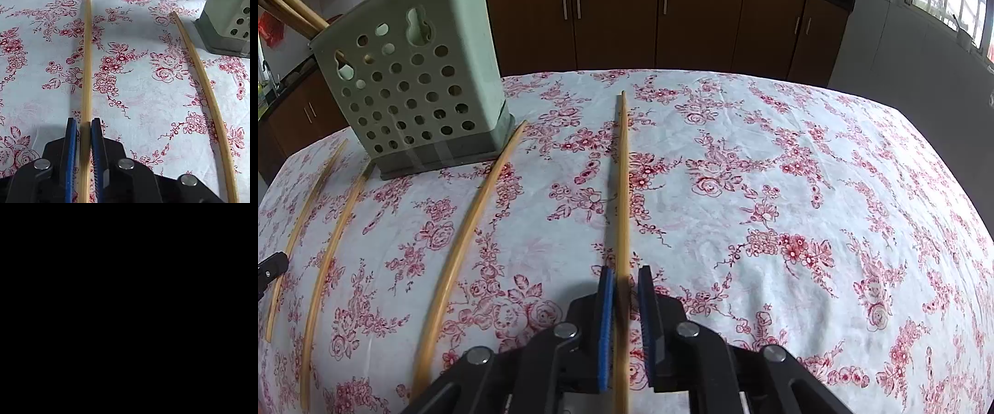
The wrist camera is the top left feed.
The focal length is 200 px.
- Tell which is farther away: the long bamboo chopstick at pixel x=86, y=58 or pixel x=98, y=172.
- It would be the long bamboo chopstick at pixel x=86, y=58.
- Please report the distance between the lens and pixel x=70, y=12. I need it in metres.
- 0.189 metres from the camera.
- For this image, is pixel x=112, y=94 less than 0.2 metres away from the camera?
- yes
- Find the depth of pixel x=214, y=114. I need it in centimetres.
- Depth: 15.3 centimetres.
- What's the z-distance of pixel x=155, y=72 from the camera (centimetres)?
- 16.8 centimetres, roughly.
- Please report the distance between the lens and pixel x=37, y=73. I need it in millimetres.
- Pixel x=37, y=73 sits about 145 millimetres away.
